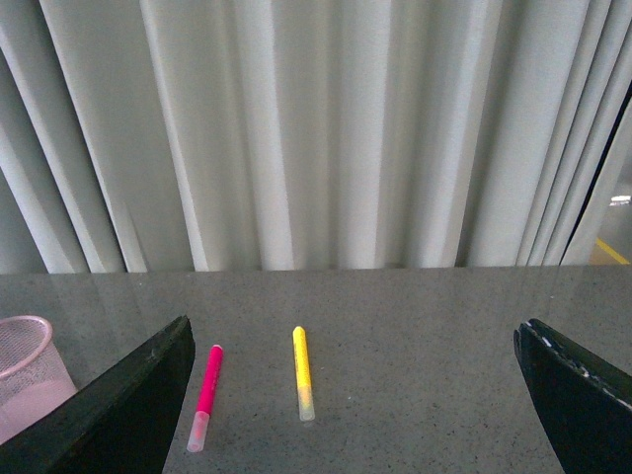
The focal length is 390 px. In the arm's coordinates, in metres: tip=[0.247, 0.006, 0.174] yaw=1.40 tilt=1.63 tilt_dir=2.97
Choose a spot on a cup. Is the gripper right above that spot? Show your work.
Cup: pixel (31, 376)
Where the gripper would land: below the picture
Offset right in the picture ~ -0.271 m
Offset up in the picture ~ 0.176 m
Picture right, in the arm's axes = (cos(yaw), sin(yaw)) = (cos(1.40), sin(1.40)) = (0.170, 0.985)
Picture up, in the arm's axes = (-sin(yaw), cos(yaw)) = (-0.985, 0.170)
Move = offset right * picture right + offset up * picture up = -0.271 * (0.170, 0.985) + 0.176 * (-0.985, 0.170) = (-0.219, -0.237) m
Target = tip + move = (0.247, 0.006) + (-0.219, -0.237) = (0.028, -0.231) m
Distance to move = sqrt((-0.219)**2 + (-0.237)**2) = 0.323 m
Lined up (within 0.02 m)? 0.323 >= 0.02, so no
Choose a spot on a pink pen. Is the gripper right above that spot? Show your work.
Pink pen: pixel (205, 394)
Where the gripper would land: below the picture
Offset right in the picture ~ -0.137 m
Offset up in the picture ~ 0.225 m
Picture right, in the arm's axes = (cos(yaw), sin(yaw)) = (cos(1.40), sin(1.40)) = (0.170, 0.985)
Picture up, in the arm's axes = (-sin(yaw), cos(yaw)) = (-0.985, 0.170)
Move = offset right * picture right + offset up * picture up = -0.137 * (0.170, 0.985) + 0.225 * (-0.985, 0.170) = (-0.245, -0.097) m
Target = tip + move = (0.247, 0.006) + (-0.245, -0.097) = (0.002, -0.091) m
Distance to move = sqrt((-0.245)**2 + (-0.097)**2) = 0.264 m
Lined up (within 0.02 m)? 0.264 >= 0.02, so no
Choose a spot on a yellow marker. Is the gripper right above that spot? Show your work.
Yellow marker: pixel (301, 384)
Where the gripper would land: below the picture
Offset right in the picture ~ -0.034 m
Offset up in the picture ~ 0.240 m
Picture right, in the arm's axes = (cos(yaw), sin(yaw)) = (cos(1.40), sin(1.40)) = (0.170, 0.985)
Picture up, in the arm's axes = (-sin(yaw), cos(yaw)) = (-0.985, 0.170)
Move = offset right * picture right + offset up * picture up = -0.034 * (0.170, 0.985) + 0.240 * (-0.985, 0.170) = (-0.242, 0.007) m
Target = tip + move = (0.247, 0.006) + (-0.242, 0.007) = (0.005, 0.013) m
Distance to move = sqrt((-0.242)**2 + 0.007**2) = 0.242 m
Lined up (within 0.02 m)? 0.242 >= 0.02, so no
